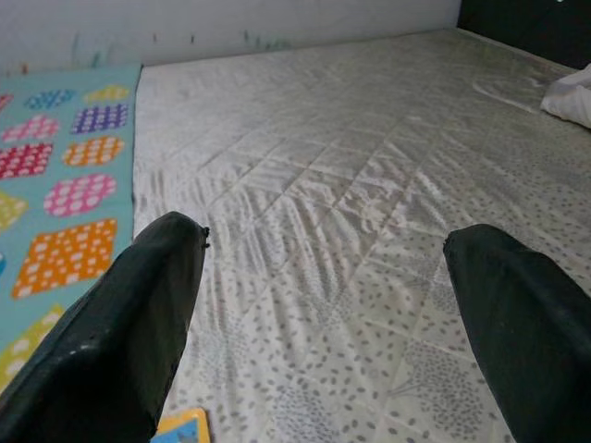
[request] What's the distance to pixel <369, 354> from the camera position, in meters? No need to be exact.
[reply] Roughly 0.43 meters from the viewpoint.
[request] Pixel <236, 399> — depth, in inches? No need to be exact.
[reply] Roughly 16 inches.
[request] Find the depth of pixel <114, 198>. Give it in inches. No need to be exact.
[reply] 27 inches, roughly.
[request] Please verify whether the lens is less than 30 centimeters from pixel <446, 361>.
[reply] Nope.
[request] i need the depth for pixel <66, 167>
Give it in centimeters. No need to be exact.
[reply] Looks like 76 centimeters.
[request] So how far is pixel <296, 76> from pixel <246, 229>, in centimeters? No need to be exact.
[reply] About 70 centimeters apart.
